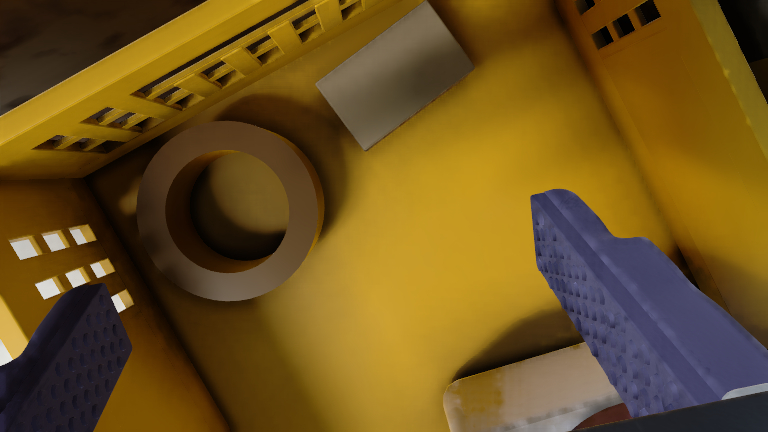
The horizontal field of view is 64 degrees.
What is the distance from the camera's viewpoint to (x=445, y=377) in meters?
0.30

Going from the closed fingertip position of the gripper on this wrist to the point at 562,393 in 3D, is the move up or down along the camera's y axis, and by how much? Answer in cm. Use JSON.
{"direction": "down", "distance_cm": 5.7}

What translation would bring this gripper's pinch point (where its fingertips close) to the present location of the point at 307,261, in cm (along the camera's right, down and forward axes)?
(-2.3, 0.8, 14.7)

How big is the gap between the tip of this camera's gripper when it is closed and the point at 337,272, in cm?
14.8

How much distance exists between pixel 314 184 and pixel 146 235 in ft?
0.24

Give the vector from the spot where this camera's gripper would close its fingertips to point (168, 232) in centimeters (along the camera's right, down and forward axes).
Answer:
(-7.7, -0.7, 11.0)

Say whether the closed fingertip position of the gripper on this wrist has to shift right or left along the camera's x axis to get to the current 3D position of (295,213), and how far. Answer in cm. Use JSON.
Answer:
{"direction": "left", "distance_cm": 2.3}

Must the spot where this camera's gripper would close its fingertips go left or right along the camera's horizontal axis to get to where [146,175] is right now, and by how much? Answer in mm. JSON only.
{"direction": "left", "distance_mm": 85}

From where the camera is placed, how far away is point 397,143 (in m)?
0.29

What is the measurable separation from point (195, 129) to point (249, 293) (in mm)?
72

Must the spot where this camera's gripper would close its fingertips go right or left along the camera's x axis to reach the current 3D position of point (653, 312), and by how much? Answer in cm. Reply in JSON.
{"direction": "right", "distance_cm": 5.6}

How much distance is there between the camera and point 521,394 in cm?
25.8

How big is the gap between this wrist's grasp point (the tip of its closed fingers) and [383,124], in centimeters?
12.9

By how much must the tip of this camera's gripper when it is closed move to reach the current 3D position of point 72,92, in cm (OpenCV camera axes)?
(-8.2, -5.2, 4.1)

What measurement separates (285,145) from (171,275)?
7.3 centimetres

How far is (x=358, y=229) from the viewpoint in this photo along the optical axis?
0.976 feet

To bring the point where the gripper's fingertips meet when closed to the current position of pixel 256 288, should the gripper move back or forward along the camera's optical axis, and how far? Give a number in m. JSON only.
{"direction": "forward", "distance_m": 0.112}

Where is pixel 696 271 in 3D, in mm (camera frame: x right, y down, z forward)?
(149, 26, 295)

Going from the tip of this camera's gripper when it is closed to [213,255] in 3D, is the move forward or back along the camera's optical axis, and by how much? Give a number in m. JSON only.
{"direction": "forward", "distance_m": 0.138}

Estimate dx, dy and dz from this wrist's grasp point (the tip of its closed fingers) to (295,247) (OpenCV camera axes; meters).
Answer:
(-0.023, -0.001, 0.111)
